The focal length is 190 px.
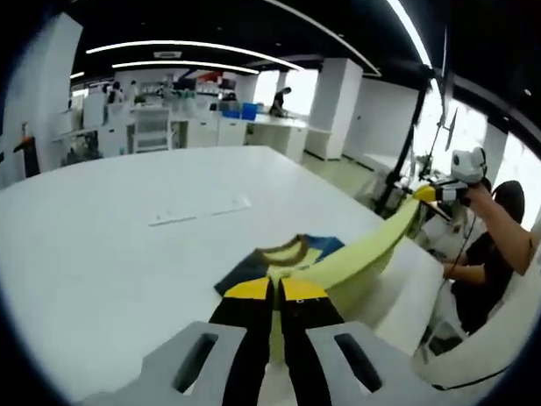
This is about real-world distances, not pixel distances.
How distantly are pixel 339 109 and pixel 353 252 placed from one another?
4.195 meters

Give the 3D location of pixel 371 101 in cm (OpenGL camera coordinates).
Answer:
(252.9, 256.8, -368.3)

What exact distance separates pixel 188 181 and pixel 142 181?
181 millimetres

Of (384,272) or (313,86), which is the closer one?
(384,272)

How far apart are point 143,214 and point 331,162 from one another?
4191 millimetres

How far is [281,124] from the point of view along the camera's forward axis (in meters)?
2.604

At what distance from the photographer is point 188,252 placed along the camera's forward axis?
353 millimetres

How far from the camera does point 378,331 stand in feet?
0.799

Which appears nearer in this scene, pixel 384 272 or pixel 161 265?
pixel 161 265

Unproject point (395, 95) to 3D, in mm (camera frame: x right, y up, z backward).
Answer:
(2971, 2573, -3126)

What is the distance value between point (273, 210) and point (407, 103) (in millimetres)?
4603

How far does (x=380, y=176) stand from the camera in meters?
1.887

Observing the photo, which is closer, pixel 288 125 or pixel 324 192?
pixel 324 192

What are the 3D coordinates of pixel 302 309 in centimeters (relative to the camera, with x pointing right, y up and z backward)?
(1.4, -4.8, -7.4)

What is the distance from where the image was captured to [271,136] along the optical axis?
3.134 m

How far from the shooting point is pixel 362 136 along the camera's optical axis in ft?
13.642

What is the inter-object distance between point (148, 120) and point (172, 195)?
182.2 centimetres

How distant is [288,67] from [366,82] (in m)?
2.511

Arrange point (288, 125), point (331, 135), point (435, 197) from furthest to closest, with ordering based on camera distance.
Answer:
1. point (331, 135)
2. point (288, 125)
3. point (435, 197)

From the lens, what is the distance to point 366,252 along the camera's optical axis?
0.580ft

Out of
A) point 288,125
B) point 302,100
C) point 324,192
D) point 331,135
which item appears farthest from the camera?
point 302,100

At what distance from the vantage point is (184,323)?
0.737 feet

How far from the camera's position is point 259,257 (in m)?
0.376
